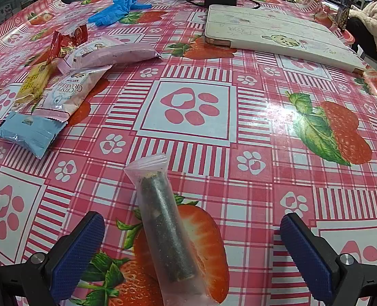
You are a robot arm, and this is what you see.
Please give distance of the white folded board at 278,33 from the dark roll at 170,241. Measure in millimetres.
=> ~296 mm
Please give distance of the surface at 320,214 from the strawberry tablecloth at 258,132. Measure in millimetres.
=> ~73 mm
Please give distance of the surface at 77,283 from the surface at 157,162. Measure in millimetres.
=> ~80 mm
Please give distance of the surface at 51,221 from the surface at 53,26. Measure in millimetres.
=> ~494 mm
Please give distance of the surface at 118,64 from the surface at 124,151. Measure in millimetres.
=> ~122 mm
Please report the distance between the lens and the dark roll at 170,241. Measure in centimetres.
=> ~9.1 cm
